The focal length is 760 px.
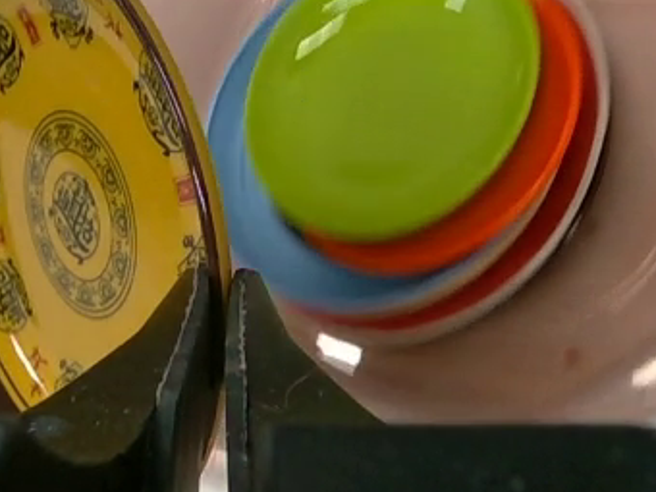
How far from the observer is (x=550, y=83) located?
0.322 metres

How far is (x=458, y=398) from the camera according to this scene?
0.378 m

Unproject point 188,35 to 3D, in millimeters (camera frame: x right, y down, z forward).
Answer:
(-108, -162, 568)

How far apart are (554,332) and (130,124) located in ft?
0.821

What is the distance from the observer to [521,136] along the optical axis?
320 mm

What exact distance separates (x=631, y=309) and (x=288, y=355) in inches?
11.16

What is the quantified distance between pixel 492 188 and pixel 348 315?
9.0cm

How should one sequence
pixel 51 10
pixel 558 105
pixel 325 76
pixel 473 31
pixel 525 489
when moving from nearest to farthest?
1. pixel 525 489
2. pixel 51 10
3. pixel 558 105
4. pixel 473 31
5. pixel 325 76

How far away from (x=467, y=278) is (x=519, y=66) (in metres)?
0.093

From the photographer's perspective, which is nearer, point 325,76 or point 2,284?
point 2,284

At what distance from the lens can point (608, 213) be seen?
1.189 feet

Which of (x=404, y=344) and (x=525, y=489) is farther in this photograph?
(x=404, y=344)

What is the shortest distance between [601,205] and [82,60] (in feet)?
0.871

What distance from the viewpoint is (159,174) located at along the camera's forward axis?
6.66 inches

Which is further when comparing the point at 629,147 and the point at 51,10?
the point at 629,147

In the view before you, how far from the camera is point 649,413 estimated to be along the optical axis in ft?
1.089

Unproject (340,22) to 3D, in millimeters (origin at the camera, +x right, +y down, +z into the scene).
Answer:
(6, -115, 384)

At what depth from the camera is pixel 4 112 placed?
0.679ft

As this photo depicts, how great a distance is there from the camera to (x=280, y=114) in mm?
387

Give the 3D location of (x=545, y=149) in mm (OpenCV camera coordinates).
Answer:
(88, -40, 315)

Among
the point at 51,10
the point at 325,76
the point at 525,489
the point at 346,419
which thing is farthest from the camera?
the point at 325,76

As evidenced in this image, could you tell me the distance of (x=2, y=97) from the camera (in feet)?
0.673

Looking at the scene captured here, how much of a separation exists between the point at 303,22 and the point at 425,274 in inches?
6.00
